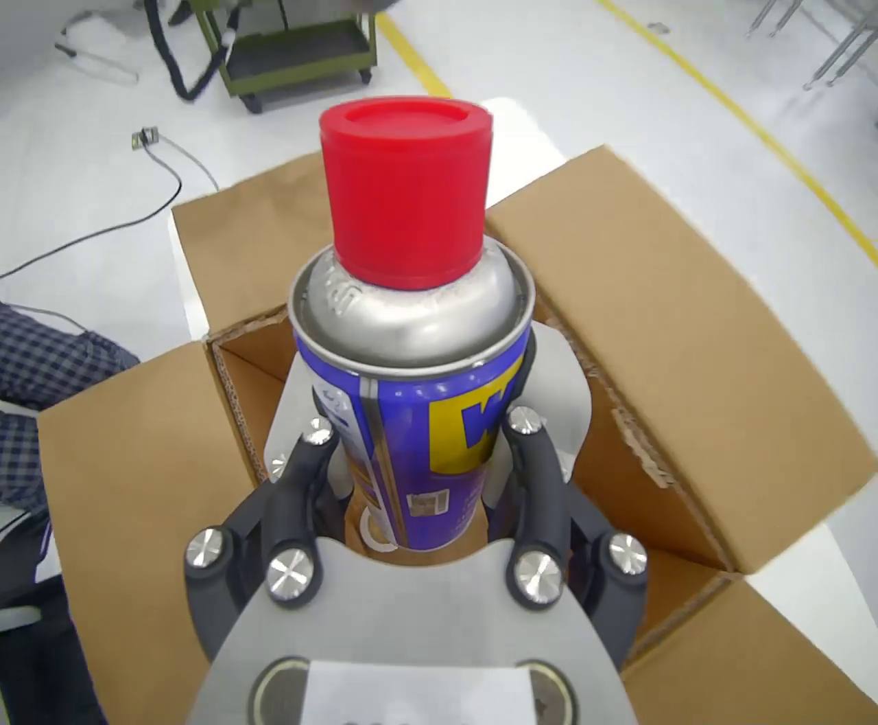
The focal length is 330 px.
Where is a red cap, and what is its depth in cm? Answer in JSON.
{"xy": [407, 165], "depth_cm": 5.5}
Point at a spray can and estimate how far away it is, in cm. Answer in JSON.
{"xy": [413, 316], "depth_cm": 7.1}
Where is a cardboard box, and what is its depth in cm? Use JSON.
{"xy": [721, 446], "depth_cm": 19.3}
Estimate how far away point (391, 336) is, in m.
0.07
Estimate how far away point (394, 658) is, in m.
0.05
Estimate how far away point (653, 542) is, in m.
0.25
